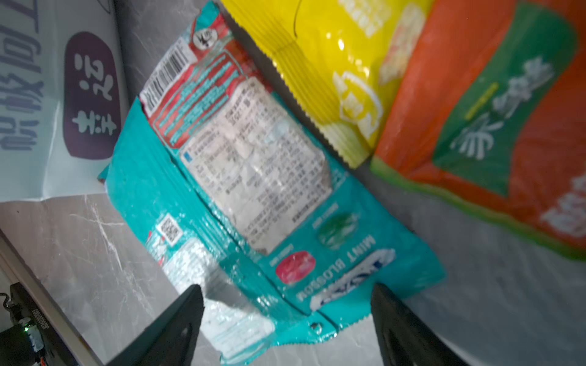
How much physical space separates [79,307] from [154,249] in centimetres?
27.0

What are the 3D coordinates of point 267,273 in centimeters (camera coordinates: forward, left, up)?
(8.6, 0.8, -3.7)

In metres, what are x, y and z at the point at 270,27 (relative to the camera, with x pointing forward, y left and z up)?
(0.085, 0.006, 0.058)

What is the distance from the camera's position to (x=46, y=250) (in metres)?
0.28

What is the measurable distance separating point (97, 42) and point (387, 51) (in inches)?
6.49

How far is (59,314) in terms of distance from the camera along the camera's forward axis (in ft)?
0.95

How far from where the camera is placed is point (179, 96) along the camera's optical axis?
9.6cm

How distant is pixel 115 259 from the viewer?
0.665 feet

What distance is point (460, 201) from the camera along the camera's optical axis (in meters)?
0.07

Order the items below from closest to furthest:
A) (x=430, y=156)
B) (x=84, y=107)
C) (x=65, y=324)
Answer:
(x=430, y=156) < (x=84, y=107) < (x=65, y=324)

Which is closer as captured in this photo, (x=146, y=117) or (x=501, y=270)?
(x=501, y=270)

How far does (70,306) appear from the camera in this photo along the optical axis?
269mm

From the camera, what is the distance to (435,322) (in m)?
0.09

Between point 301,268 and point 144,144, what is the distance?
95mm

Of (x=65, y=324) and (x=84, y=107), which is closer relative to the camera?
(x=84, y=107)

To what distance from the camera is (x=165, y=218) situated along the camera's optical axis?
10.1cm

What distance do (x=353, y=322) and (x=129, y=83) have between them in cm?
20.7

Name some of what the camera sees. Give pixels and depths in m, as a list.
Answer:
- orange packet (491, 110): 0.061 m
- yellow packet (333, 63): 0.073 m
